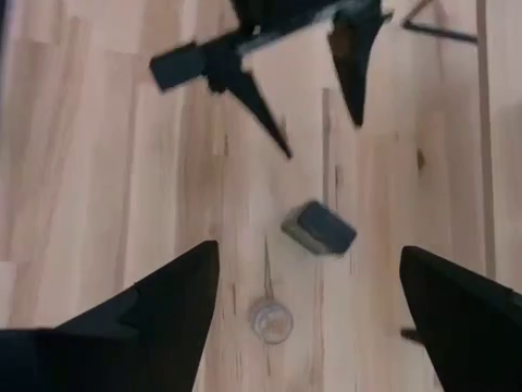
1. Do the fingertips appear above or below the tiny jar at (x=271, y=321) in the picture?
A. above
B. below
A.
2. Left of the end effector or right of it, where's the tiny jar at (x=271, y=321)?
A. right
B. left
B.
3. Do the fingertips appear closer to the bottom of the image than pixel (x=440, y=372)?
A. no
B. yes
A.
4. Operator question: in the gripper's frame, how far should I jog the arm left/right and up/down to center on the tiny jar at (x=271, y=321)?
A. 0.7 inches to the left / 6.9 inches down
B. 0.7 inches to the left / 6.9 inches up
A.
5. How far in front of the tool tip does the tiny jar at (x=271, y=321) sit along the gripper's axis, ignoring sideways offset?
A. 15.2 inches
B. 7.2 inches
B.
